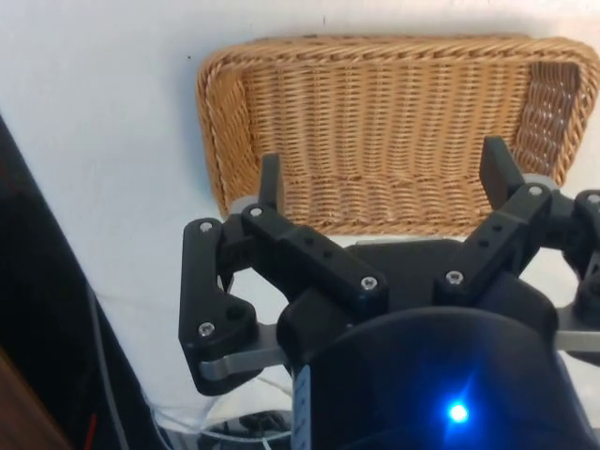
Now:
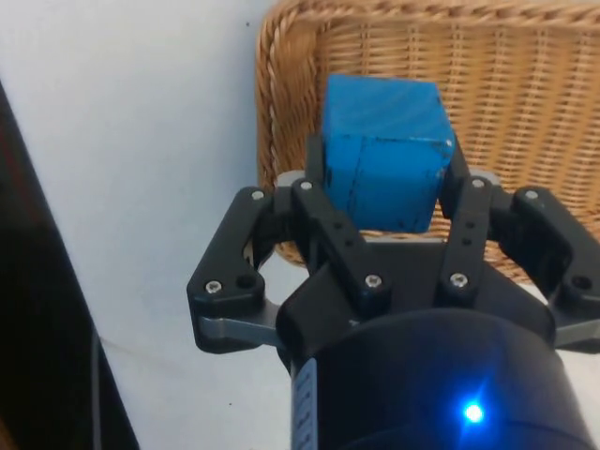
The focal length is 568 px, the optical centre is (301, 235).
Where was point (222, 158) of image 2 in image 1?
[180, 153]
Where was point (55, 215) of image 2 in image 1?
[50, 204]
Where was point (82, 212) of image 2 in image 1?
[72, 200]
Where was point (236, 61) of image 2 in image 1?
[183, 82]
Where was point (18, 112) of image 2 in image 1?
[13, 129]
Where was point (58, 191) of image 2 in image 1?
[51, 186]
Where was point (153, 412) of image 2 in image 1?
[146, 350]
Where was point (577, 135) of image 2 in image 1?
[446, 122]
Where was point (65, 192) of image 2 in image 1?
[56, 186]
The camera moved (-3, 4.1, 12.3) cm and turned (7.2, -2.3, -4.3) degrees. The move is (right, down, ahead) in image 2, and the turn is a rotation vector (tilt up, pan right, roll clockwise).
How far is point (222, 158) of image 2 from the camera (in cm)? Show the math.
Same point in image 1: (180, 153)
Lens distortion: small
With the camera's turn undone = (180, 153) rotated by (-7.2, 2.3, 4.3) degrees = (209, 217)
Disparity in y = 217 - 158 = 59 px
Pixels from centre = 217 - 235 = -18 px
Depth = (focal length × move down - pixels from centre × move ahead) / disparity = (568 × 4.1 - (-18) × 12.3) / 59 = (2328.8 - (-221.4)) / 59 = 2550.2 / 59 = 43.2 cm
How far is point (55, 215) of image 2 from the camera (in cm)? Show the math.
Same point in image 1: (50, 204)
Lens distortion: small
With the camera's turn undone = (50, 204) rotated by (-7.2, 2.3, 4.3) degrees = (77, 258)
Disparity in y = 258 - 215 = 43 px
Pixels from centre = 258 - 235 = 23 px
Depth = (focal length × move down - pixels from centre × move ahead) / disparity = (568 × 4.1 - 23 × 12.3) / 43 = (2328.8 - 282.9) / 43 = 2045.9 / 43 = 47.6 cm
